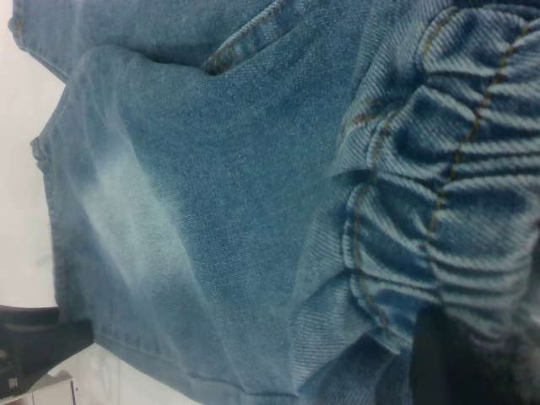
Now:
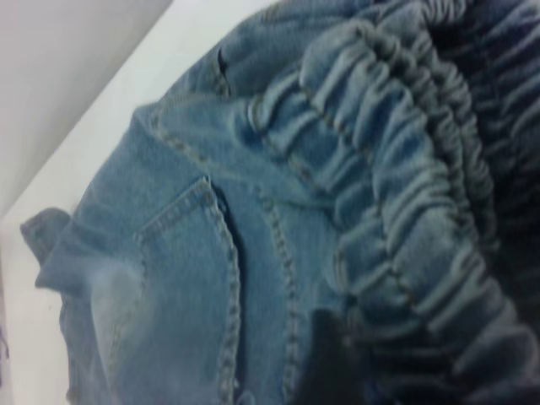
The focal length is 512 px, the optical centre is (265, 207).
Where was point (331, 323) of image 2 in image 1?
on the gripper
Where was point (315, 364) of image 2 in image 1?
on the gripper
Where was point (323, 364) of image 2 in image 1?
on the gripper
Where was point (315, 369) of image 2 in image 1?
on the gripper
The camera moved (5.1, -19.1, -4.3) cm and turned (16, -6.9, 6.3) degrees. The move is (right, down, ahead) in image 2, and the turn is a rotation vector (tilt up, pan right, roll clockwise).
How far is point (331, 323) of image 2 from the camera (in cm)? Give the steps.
In image 1: it moves with the camera, so can't triangulate
Depth ≈ 11.5 cm
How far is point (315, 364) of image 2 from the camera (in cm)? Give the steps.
In image 1: it moves with the camera, so can't triangulate
Depth ≈ 9.8 cm
